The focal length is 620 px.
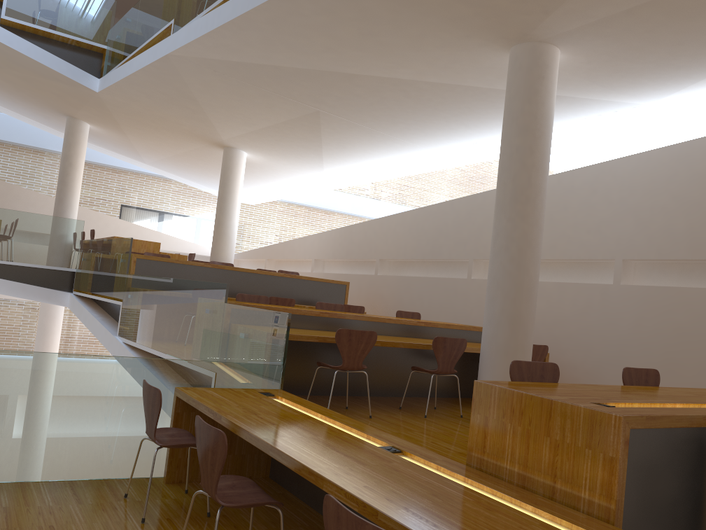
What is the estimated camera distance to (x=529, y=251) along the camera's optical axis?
203 inches

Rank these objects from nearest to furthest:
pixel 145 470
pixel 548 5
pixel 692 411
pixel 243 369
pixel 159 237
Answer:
pixel 692 411 < pixel 145 470 < pixel 243 369 < pixel 548 5 < pixel 159 237

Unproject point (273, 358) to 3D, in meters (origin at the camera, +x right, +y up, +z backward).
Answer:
(-0.59, -0.68, -4.56)

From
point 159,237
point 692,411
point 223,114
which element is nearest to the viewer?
point 692,411

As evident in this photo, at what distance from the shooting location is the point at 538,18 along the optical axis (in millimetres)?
4821

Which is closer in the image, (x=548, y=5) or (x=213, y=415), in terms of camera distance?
(x=213, y=415)

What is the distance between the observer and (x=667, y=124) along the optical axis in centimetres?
627

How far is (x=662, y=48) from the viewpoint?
507 cm

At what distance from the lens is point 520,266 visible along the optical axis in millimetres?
5137

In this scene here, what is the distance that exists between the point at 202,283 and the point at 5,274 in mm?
5301

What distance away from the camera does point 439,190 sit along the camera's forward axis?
9.21 meters

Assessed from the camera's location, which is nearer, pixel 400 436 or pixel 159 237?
pixel 400 436

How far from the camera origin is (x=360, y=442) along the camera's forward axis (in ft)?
9.91

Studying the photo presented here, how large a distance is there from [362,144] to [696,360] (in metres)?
5.54

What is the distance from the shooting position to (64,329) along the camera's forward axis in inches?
547

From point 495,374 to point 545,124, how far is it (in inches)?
84.4

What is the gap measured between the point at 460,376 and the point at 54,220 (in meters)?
6.64

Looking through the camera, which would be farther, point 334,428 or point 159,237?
point 159,237

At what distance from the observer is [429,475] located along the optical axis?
2.56 meters

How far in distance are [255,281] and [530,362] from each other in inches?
223

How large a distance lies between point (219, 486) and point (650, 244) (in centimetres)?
500

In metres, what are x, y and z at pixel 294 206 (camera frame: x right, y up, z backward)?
(-1.24, 1.25, -13.24)

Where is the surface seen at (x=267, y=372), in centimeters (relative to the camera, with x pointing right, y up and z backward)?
(-60, -76, -439)
